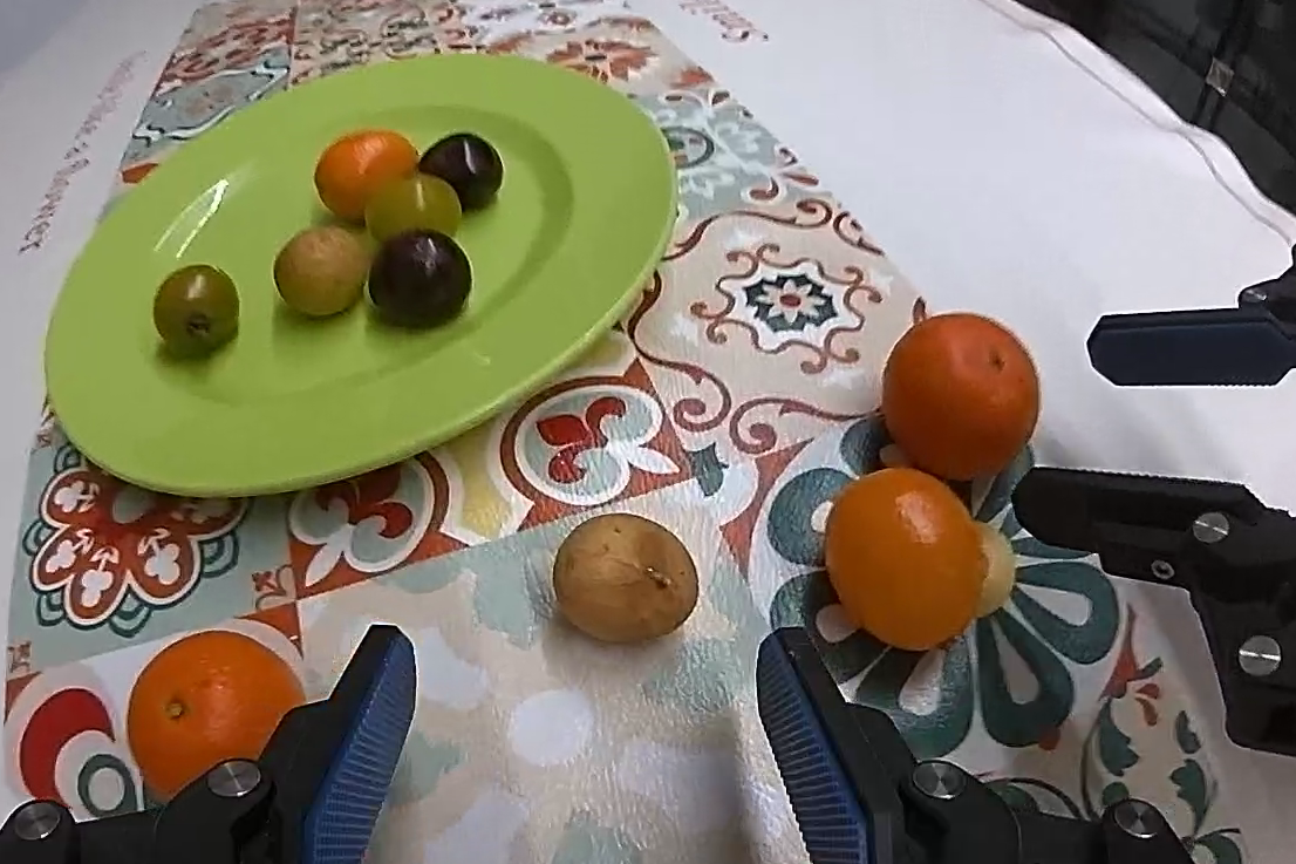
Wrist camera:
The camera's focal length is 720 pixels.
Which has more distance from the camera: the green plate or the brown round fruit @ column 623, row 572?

the green plate

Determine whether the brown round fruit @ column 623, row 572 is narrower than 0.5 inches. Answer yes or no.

no

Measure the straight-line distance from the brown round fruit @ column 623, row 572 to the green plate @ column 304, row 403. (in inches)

3.9 inches

